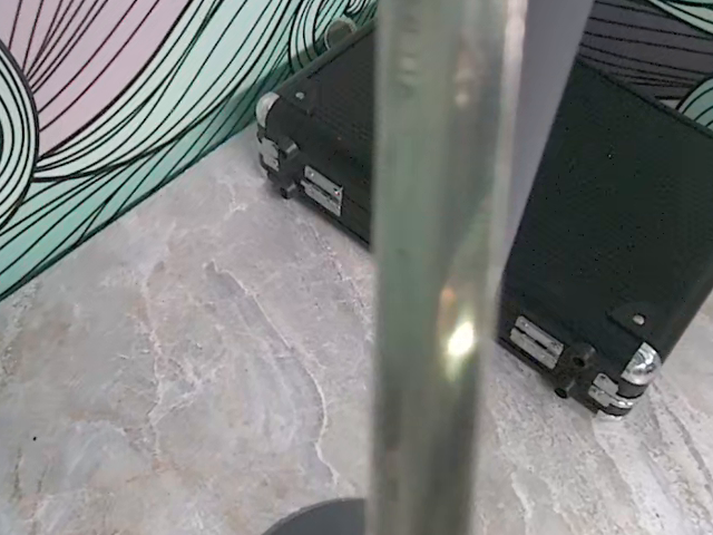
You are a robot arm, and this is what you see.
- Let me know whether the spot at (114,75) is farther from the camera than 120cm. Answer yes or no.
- No
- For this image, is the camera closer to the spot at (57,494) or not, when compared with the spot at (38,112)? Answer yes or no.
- Yes
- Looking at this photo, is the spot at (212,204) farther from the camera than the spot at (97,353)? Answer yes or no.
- Yes
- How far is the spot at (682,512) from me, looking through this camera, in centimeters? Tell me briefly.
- From where the picture was taken, the spot at (682,512) is about 41.7cm away.
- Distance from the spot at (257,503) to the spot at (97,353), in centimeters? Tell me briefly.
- The spot at (97,353) and the spot at (257,503) sit about 13.7cm from each other.
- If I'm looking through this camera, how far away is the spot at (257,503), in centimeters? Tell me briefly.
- Measured from the camera, the spot at (257,503) is 40.7cm away.
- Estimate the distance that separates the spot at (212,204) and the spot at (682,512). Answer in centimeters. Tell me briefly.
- Measured in 3D, the distance from the spot at (212,204) to the spot at (682,512) is 35.8cm.
